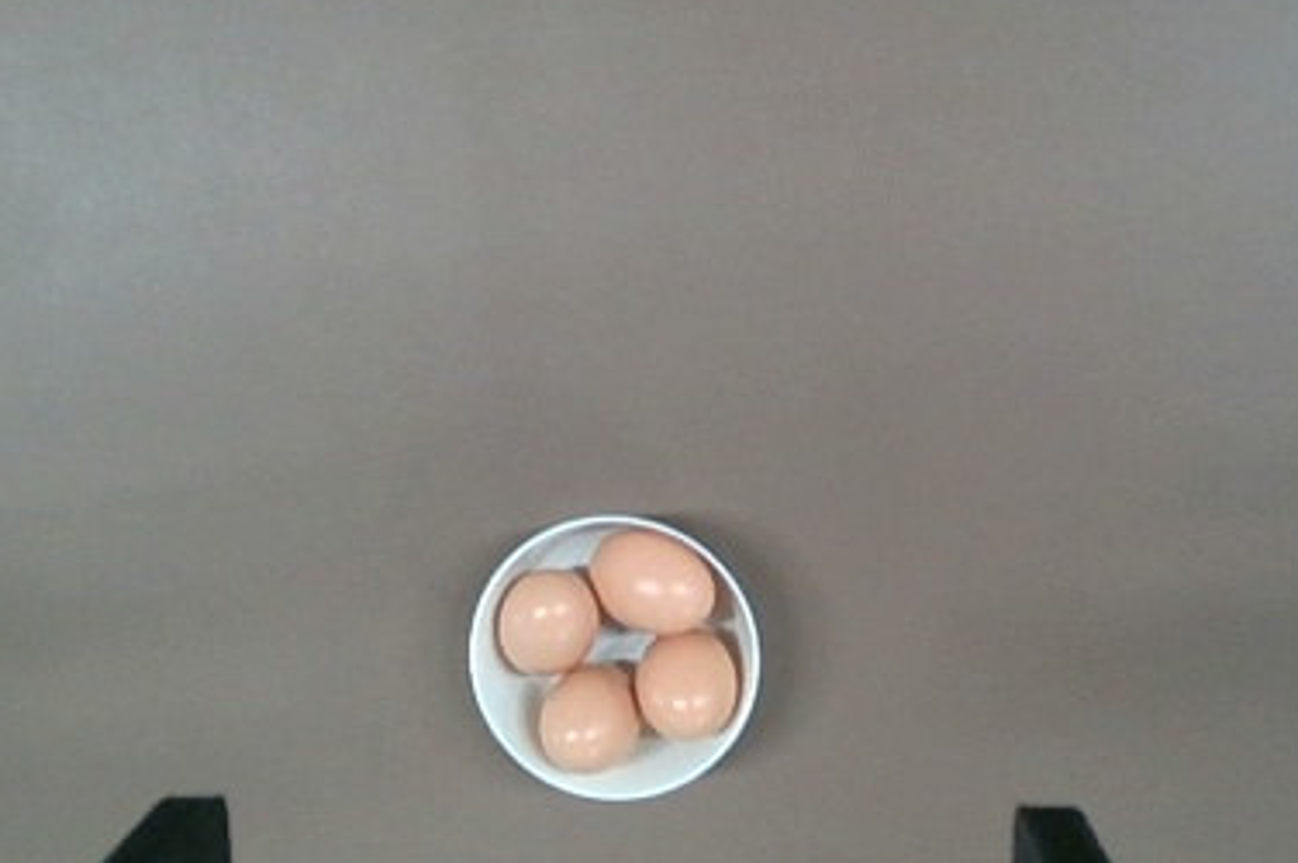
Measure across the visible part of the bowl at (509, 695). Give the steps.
Real size ≈ 11.8 cm
Edge pixels: (471, 657), (757, 657)
Size in pixels = 757 − 471 = 286 px
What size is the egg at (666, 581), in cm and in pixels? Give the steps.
Real size ≈ 4.9 cm
Edge pixels: (592, 581), (712, 581)
Size in pixels = 712 − 592 = 120 px
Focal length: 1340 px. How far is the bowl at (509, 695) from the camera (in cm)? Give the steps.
Depth = focal length × real size ÷ size in pixels = 1340 × 11.8 ÷ 286 = 55.3 cm
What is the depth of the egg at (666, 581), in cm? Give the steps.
Depth = focal length × real size ÷ size in pixels = 1340 × 4.9 ÷ 120 = 54.7 cm
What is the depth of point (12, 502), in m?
0.594
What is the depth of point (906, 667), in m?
0.577
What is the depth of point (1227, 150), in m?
0.554
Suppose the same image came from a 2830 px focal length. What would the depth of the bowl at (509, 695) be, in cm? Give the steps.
Depth = focal length × real size ÷ size in pixels = 2830 × 11.8 ÷ 286 = 116.8 cm
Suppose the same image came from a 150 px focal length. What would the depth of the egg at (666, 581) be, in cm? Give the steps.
Depth = focal length × real size ÷ size in pixels = 150 × 4.9 ÷ 120 = 6.1 cm
